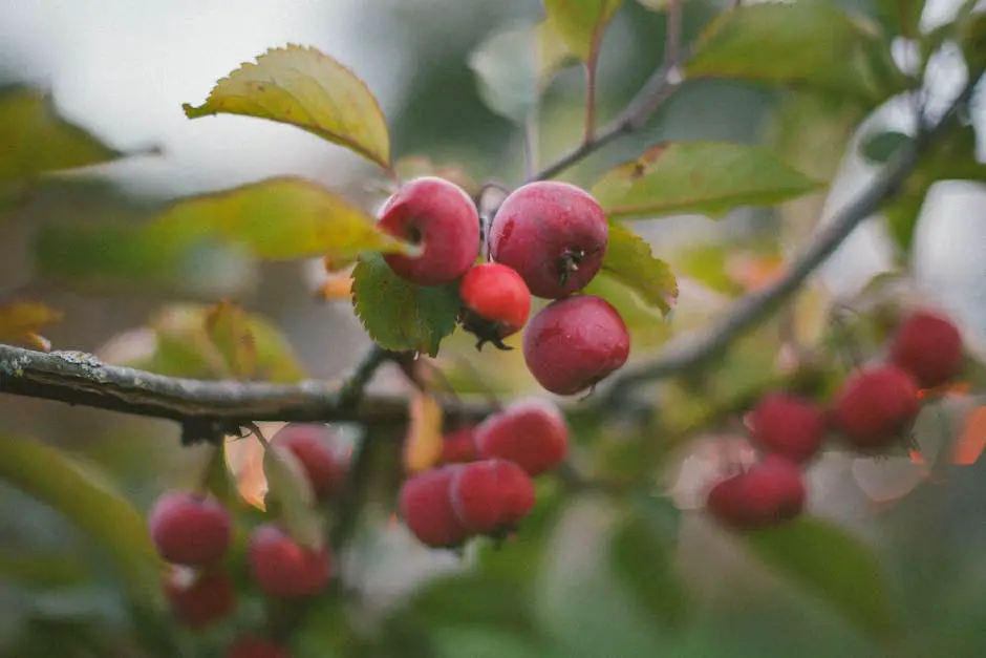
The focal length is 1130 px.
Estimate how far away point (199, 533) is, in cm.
28.6
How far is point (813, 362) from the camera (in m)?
0.383
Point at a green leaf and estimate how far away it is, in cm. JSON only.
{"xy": [699, 182], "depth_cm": 25.8}
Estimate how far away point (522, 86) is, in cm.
31.6
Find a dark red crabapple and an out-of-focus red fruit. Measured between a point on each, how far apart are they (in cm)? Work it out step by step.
Dark red crabapple: pixel (550, 237), depth ≈ 21.7 cm
Out-of-focus red fruit: pixel (526, 436), depth ≈ 27.3 cm
Difference in the image plane ≈ 4.3 cm
Depth difference = 27.3 − 21.7 = 5.6 cm
Distance = √(difference in the image plane² + depth difference²) = √(4.3² + 5.6²) = 7.1 cm
